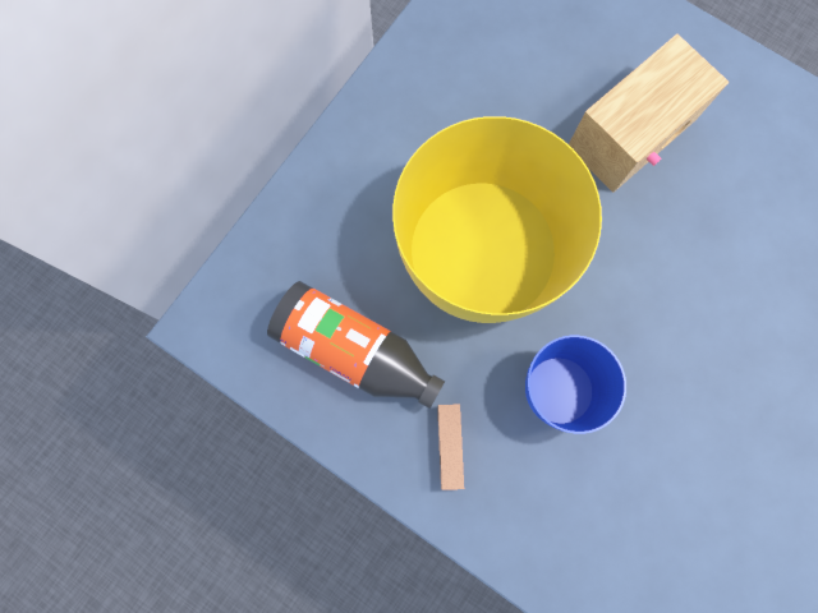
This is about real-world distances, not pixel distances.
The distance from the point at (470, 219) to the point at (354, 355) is 7.8 inches.
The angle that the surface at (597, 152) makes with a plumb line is 0 degrees.
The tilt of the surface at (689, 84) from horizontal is 0 degrees.
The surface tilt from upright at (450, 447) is 90 degrees.
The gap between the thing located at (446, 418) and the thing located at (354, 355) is 0.2 inches.
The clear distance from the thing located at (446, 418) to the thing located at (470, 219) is 3.1 inches.
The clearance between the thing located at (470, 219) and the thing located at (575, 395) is 1.2 inches.
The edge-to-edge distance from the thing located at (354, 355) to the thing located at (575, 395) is 2.9 inches.
